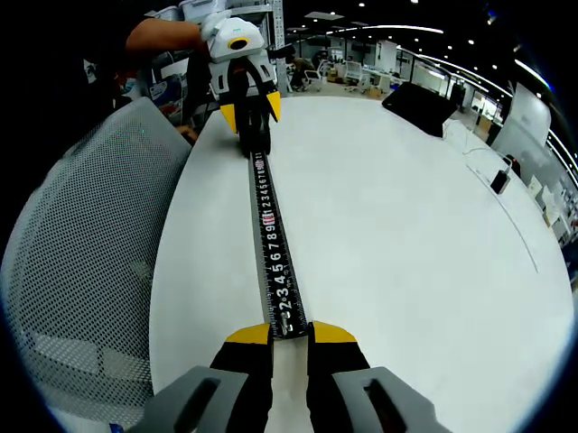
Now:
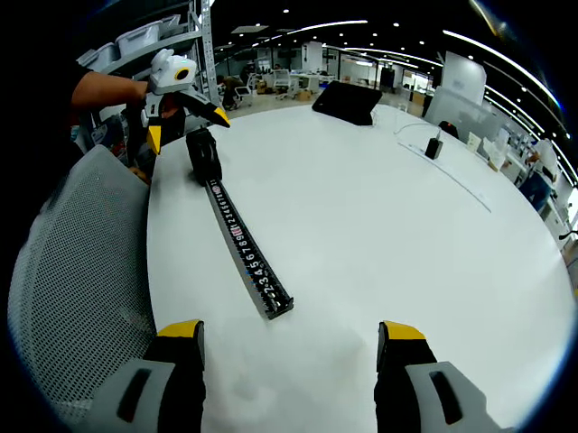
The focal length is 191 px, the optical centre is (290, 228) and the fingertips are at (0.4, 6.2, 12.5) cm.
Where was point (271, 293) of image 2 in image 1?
[286, 311]
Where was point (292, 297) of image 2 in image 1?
[309, 323]
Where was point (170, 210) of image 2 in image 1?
[205, 177]
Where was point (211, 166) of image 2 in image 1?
[260, 137]
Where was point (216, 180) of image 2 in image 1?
[262, 154]
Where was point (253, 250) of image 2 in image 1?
[281, 249]
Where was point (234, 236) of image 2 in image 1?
[263, 225]
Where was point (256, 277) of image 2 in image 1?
[274, 284]
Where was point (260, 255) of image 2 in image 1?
[288, 258]
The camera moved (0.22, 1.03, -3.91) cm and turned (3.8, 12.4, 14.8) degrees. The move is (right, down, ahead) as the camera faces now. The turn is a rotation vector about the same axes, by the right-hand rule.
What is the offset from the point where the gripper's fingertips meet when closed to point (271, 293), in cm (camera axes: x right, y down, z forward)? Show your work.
Match in image 1: (286, 311)
Lens distortion: small
Without the rotation = (286, 311) rotated by (-3.8, -12.4, -14.8) degrees = (268, 332)
Shift in y = 332 - 293 = 39 px
Pixels from centre = 332 - 228 = 104 px
Depth = (focal length × move down - pixels from centre × move ahead) / shift = (191 × 1.03 - 104 × (-3.91)) / 39 = (196.73 - (-406.64)) / 39 = 603.37 / 39 = 15.5 cm
Right of the camera ≈ -1.7 cm
Down from the camera ≈ 5.5 cm
Offset = (right, down, depth) - fingertips = (-1.7, 5.5, 15.5) - (0.4, 6.2, 12.5) = (-2.1, -0.7, 3.0) cm
Between the fingers? no
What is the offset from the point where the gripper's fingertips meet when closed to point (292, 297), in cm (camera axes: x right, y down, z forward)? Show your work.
Match in image 1: (309, 323)
Lens distortion: too large to triangulate
Depth by eye ≈ 15.5 cm
Right of the camera ≈ 0.1 cm
Down from the camera ≈ 5.8 cm
Offset = (right, down, depth) - fingertips = (0.1, 5.8, 15.5) - (0.4, 6.2, 12.5) = (-0.3, -0.4, 3.0) cm
Between the fingers? no
